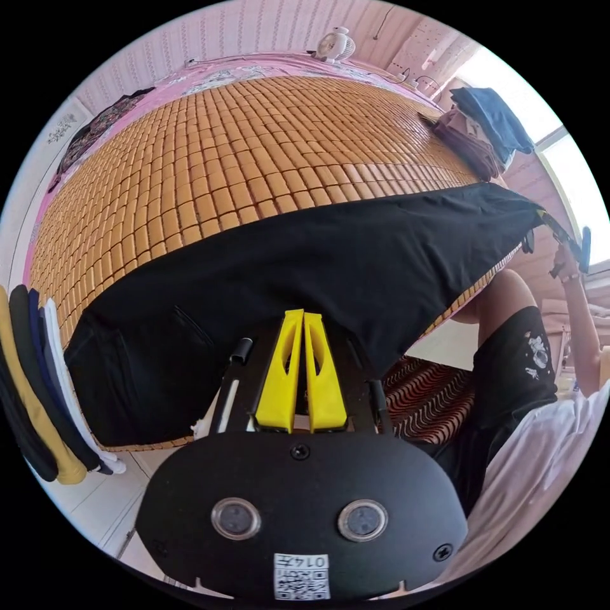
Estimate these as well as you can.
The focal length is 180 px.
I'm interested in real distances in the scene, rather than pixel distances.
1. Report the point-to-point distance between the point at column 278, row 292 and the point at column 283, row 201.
The distance is about 5.1 inches.
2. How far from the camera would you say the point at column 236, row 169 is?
8.1 inches or so.
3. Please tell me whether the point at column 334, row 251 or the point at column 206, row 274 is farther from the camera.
That's the point at column 334, row 251.
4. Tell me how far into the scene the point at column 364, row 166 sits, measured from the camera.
Approximately 9.6 inches.
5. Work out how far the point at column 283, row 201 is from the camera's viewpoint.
Close to 8.3 inches.
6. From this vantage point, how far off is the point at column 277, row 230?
It's roughly 7.4 inches from the lens.
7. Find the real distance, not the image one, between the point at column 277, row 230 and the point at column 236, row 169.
Somewhere around 5.6 inches.
